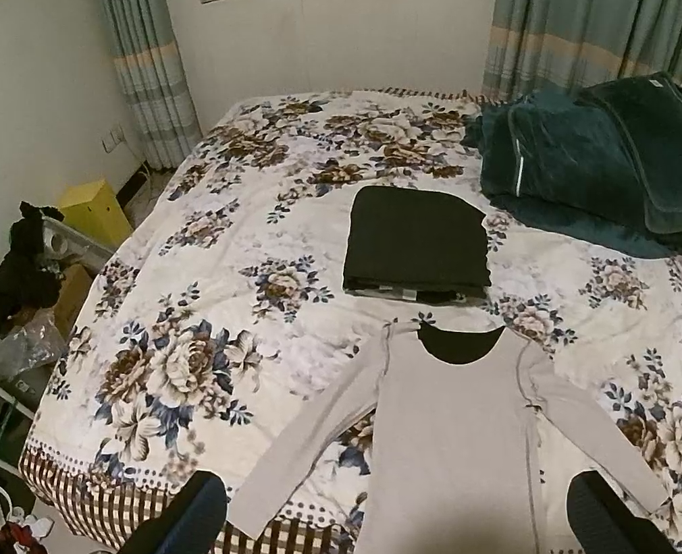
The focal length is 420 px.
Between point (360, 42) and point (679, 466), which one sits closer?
point (679, 466)

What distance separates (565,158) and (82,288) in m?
1.834

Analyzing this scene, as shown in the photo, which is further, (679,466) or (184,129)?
(184,129)

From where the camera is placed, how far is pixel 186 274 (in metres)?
1.017

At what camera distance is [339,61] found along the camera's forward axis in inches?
69.99

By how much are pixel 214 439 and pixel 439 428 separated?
425 millimetres

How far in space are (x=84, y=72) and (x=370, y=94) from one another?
4.919ft

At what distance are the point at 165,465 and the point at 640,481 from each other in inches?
36.79

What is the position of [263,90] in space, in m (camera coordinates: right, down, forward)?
(-0.419, -0.978, 1.989)

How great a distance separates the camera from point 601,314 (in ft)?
2.731

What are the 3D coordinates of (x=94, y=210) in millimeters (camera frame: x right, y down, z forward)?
(-1127, -350, 1649)

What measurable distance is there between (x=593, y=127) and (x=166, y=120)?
2014 mm

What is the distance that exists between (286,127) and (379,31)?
2.221ft

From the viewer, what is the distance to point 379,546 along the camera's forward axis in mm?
577

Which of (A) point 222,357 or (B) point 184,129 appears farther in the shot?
(B) point 184,129

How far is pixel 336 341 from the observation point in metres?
0.840

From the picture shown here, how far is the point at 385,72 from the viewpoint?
175.9 cm

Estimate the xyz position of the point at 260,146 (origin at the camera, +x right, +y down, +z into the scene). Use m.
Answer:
(-0.285, -0.460, 1.389)

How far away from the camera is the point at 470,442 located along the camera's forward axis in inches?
26.44

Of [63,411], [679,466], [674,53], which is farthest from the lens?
[674,53]

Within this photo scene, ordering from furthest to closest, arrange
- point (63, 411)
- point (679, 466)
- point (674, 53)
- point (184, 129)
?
point (184, 129) → point (674, 53) → point (63, 411) → point (679, 466)

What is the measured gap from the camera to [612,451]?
615 millimetres

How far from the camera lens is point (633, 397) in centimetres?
68.8
